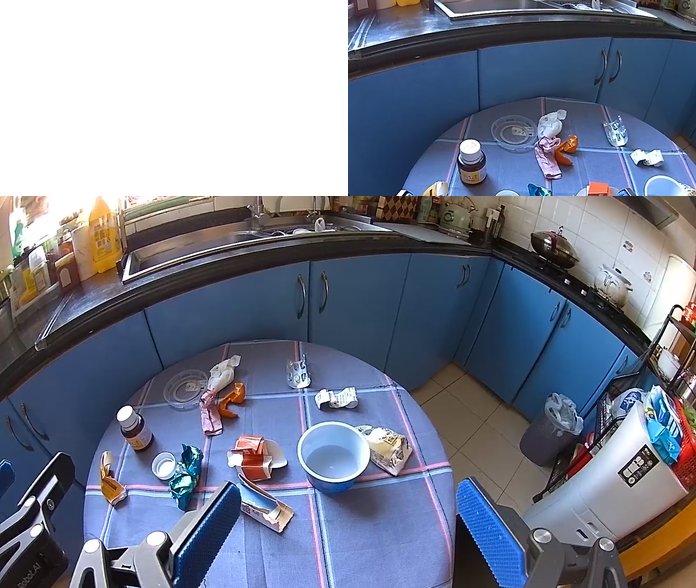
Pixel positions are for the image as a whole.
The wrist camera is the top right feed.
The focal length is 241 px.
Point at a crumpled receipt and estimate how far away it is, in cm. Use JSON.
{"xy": [646, 157], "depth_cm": 42.3}
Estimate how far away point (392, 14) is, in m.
0.534
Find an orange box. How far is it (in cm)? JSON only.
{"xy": [600, 194], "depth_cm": 33.0}
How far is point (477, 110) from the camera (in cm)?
53.0
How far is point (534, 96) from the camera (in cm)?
58.5
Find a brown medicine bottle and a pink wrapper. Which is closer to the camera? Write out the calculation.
Brown medicine bottle: pixel (471, 163), depth ≈ 34.6 cm
Pink wrapper: pixel (547, 156), depth ≈ 42.0 cm
Comparison: 34.6 < 42.0
Closer: brown medicine bottle
